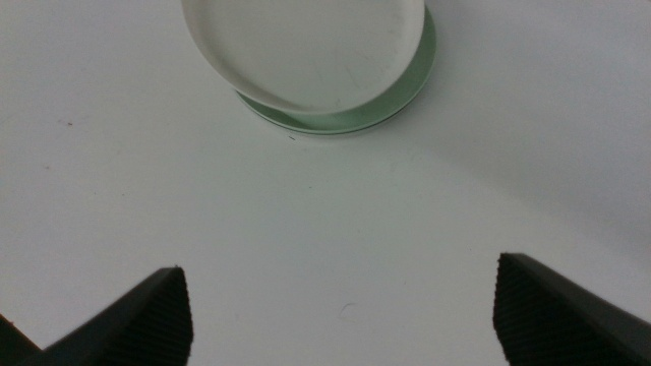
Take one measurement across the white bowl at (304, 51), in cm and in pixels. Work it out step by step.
Physical span ≈ 17.6 cm
Edge pixels: (205, 57), (412, 57)
Span in pixels = 412 − 205 = 207 px
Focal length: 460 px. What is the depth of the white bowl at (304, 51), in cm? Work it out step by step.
Depth = focal length × physical span / span in pixels = 460 × 17.6 / 207 = 39.1 cm
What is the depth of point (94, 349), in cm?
8.1
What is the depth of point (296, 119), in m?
0.383
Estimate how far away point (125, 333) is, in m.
0.088
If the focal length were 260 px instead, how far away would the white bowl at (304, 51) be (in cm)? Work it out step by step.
Depth = focal length × physical span / span in pixels = 260 × 17.6 / 207 = 22.1 cm
